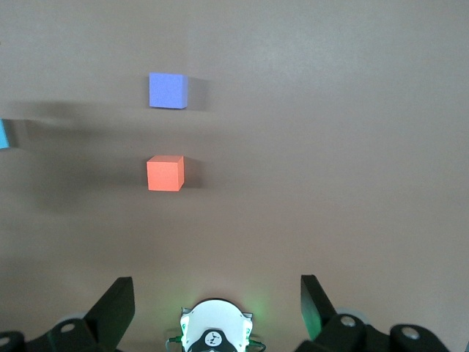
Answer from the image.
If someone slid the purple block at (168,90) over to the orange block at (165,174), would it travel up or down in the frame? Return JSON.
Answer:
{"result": "down"}
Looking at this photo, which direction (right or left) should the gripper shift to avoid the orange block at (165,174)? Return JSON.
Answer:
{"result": "right"}
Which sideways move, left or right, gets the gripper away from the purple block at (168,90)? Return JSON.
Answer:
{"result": "right"}
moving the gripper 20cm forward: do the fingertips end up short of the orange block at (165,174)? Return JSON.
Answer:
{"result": true}
